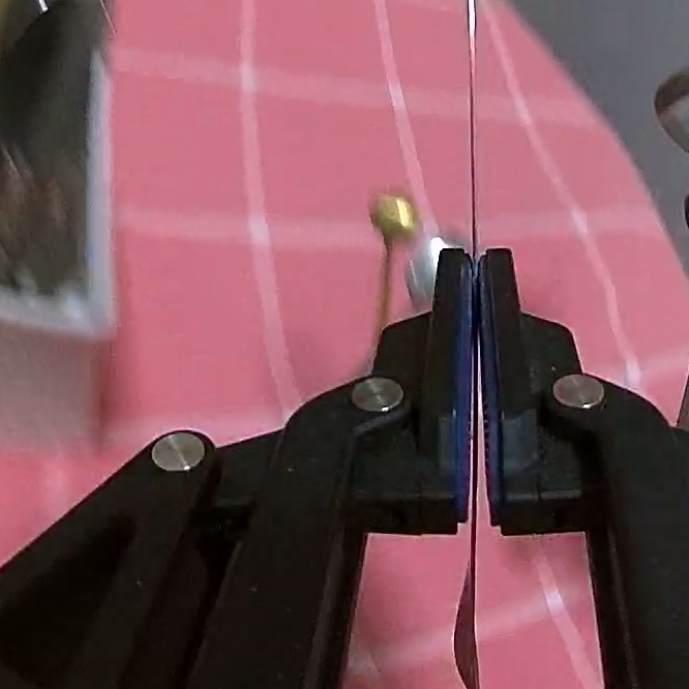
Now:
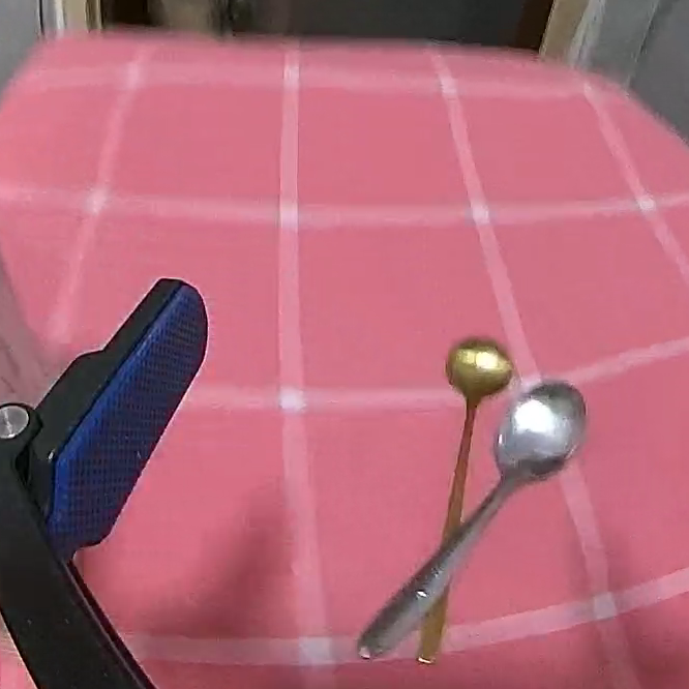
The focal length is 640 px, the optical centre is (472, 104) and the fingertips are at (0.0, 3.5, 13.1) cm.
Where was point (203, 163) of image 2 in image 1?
[176, 24]
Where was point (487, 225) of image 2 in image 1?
[403, 111]
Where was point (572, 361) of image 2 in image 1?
[463, 230]
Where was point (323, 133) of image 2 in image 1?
[275, 11]
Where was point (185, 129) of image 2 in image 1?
out of view
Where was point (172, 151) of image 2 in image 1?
[149, 8]
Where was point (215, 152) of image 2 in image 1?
[186, 15]
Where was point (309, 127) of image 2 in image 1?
[264, 4]
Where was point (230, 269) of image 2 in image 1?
[200, 113]
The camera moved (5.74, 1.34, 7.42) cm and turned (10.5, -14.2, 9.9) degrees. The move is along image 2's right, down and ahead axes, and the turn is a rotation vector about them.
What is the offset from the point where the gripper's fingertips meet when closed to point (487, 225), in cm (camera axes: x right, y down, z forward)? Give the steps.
In image 1: (403, 111)
Lens distortion: small
Without the rotation = (403, 111) rotated by (-10.5, 14.2, -9.9) degrees = (575, 228)
Parallax in x = 575 - 487 = 88 px
Pixels from centre = 575 - 472 = 103 px
Depth = (focal length · move right - pixels from centre · move ahead) / parallax = (640 · 5.74 - 103 · 7.42) / 88 = (3673.6 - 764.26) / 88 = 2909.34 / 88 = 33.1 cm
Right of the camera = (x - centre x) · depth / focal length = (487 - 472) · 33.1 / 640 = 0.8 cm
Down from the camera = (y - centre y) · depth / focal length = (225 - 104) · 33.1 / 640 = 6.3 cm
From the fingertips = (right, down, depth) - fingertips = (0.8, 6.3, 33.1) - (0.0, 3.5, 13.1) = (0.8, 2.8, 20.0) cm
Between the fingers? no
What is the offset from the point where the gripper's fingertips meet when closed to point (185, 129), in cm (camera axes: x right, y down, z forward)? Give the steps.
In image 1: out of view, so can't triangulate
Estimated depth ≈ 34.1 cm
Right of the camera ≈ -16.5 cm
Down from the camera ≈ 1.5 cm
From the fingertips = (right, down, depth) - fingertips = (-16.5, 1.5, 34.1) - (0.0, 3.5, 13.1) = (-16.5, -2.0, 21.0) cm
Between the fingers? no
